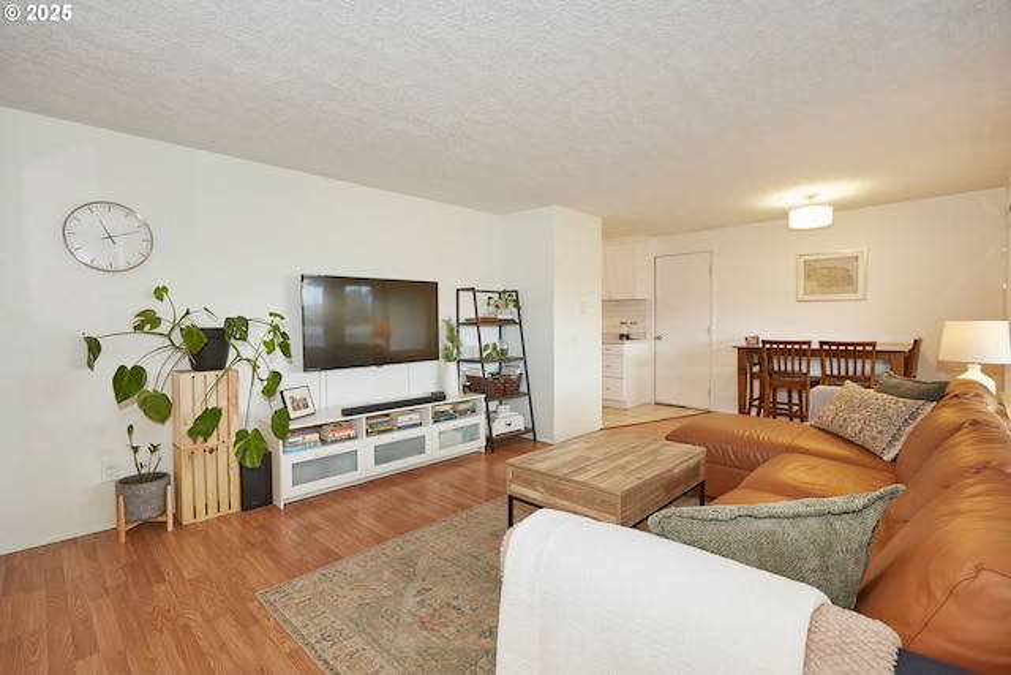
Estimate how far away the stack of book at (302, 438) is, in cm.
311.3
